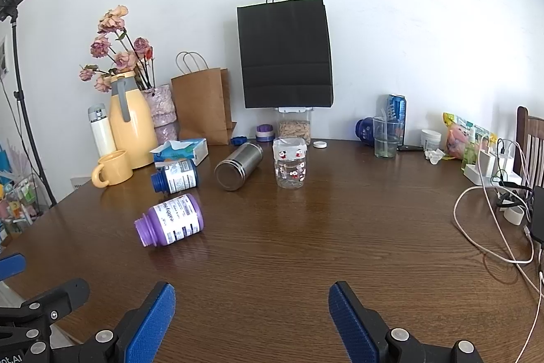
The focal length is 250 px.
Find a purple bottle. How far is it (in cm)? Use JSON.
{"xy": [174, 219], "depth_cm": 35.5}
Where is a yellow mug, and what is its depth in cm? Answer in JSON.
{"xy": [115, 169], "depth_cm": 62.3}
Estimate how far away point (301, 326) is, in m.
0.243
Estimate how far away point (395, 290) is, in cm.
26.1
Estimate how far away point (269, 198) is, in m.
0.478
